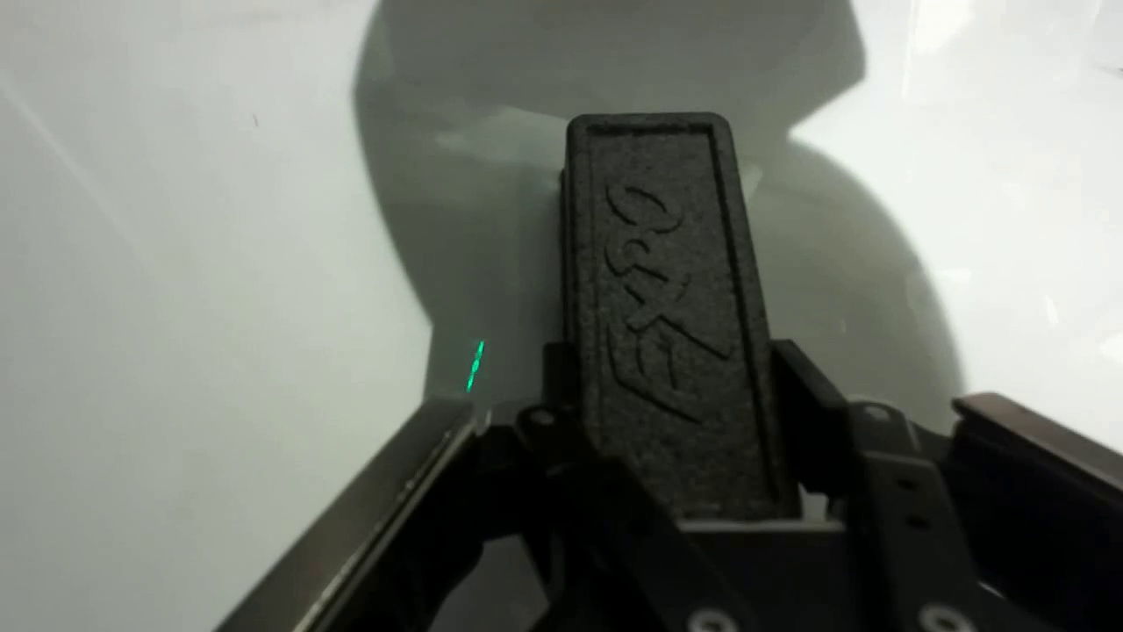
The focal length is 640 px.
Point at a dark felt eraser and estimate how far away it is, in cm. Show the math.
Position in the image: (671, 290)
Edges: (565, 337), (762, 302)
Size in the image = sqrt((762 - 565)**2 + (337 - 302)**2) = 200 px
Actual size ~ 4.9 cm
Distance from the camera = focal length * actual size / size in the image = 640 * 4.9 / 200 = 15.7 cm
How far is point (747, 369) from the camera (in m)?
0.149
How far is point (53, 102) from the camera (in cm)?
23.8
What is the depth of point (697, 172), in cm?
17.4
